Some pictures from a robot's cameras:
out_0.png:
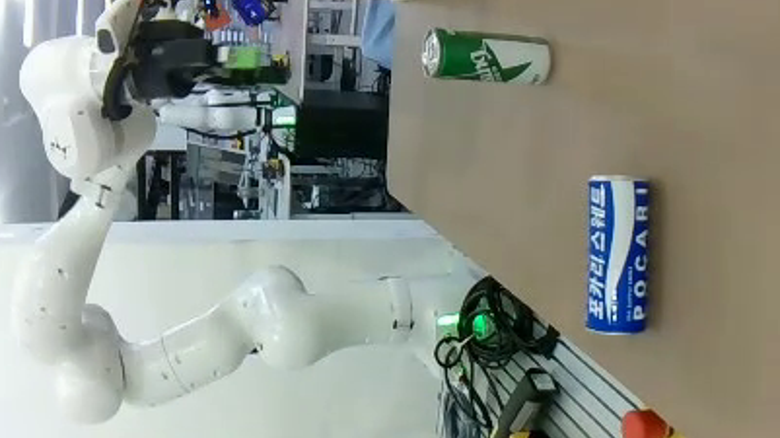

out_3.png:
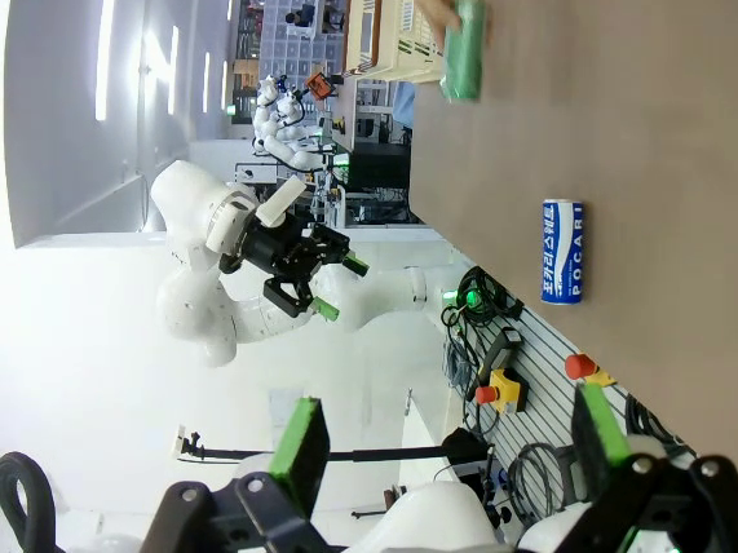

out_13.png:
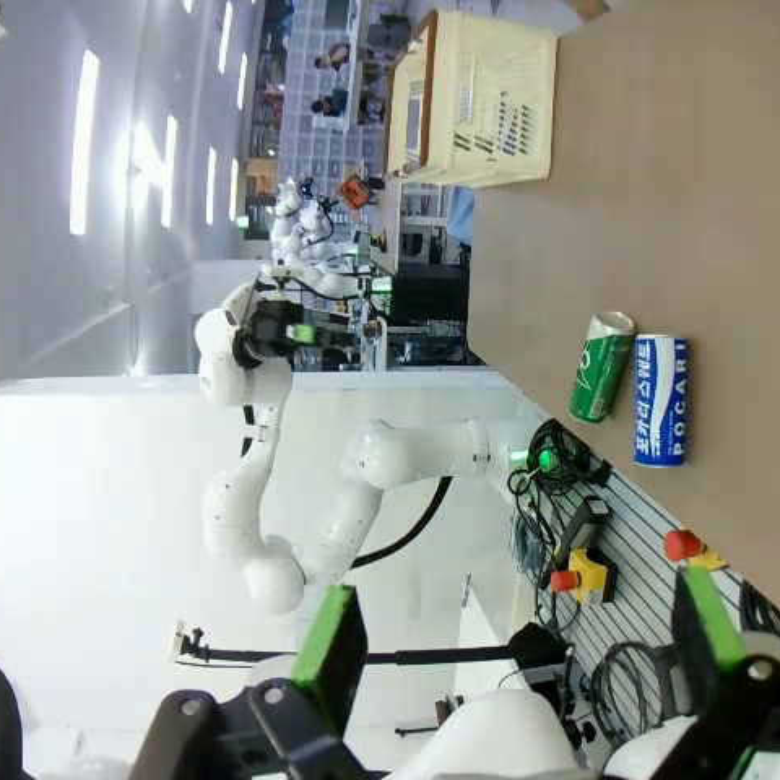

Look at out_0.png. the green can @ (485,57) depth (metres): 0.719
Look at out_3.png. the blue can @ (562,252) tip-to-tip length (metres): 0.130
